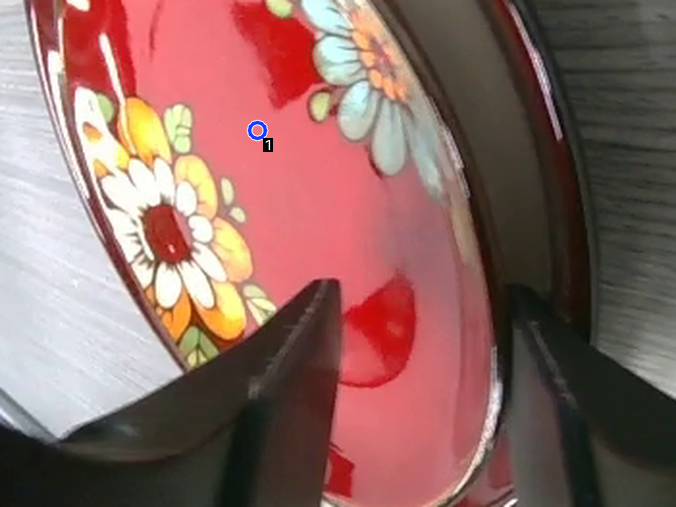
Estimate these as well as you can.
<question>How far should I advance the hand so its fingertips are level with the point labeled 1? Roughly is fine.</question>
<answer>around 4 cm</answer>
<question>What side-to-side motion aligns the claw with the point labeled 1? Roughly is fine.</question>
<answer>left 4 cm</answer>
